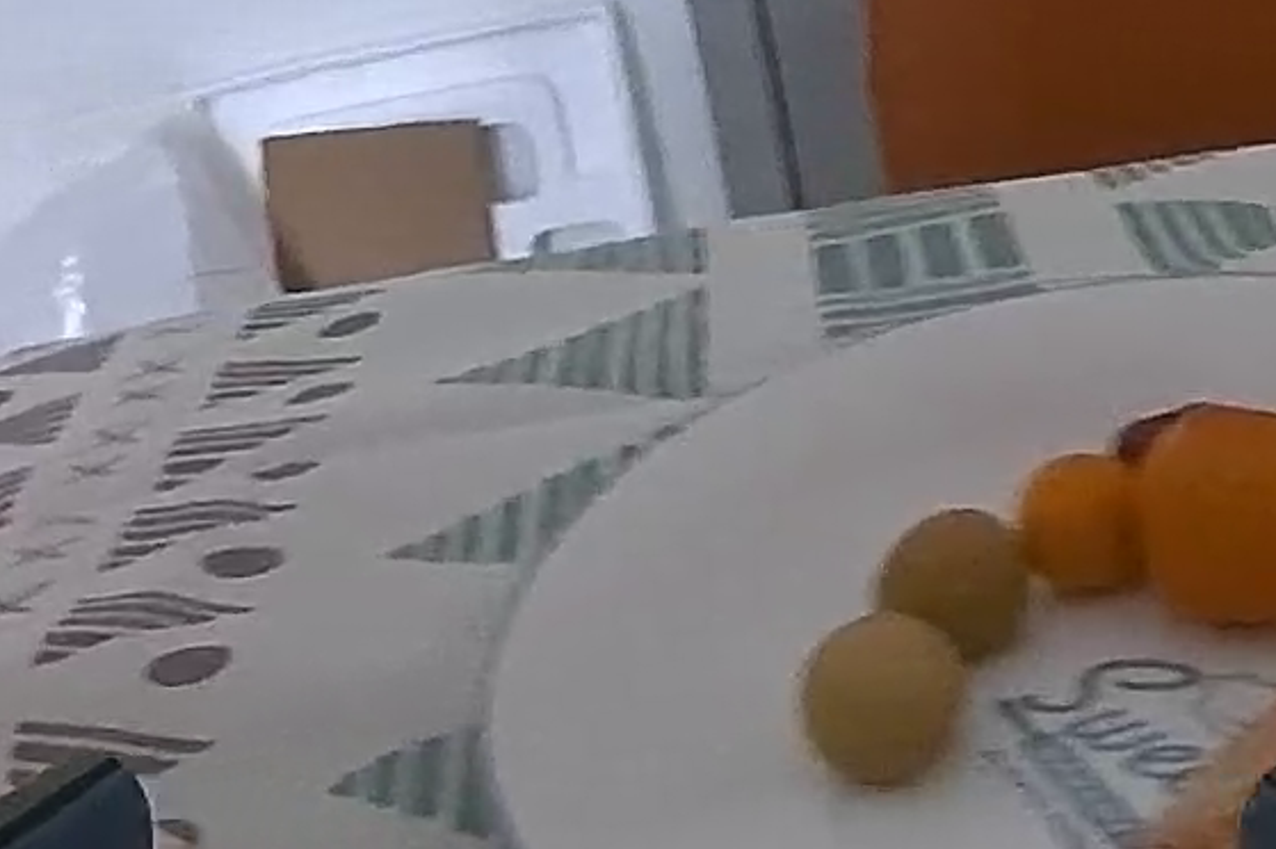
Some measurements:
I'm curious, is the brown fruit seen at 882,694 narrower than 0.48 inches? no
State which way the brown fruit seen at 882,694 must move sideways for it to be horizontally centred in the photo. left
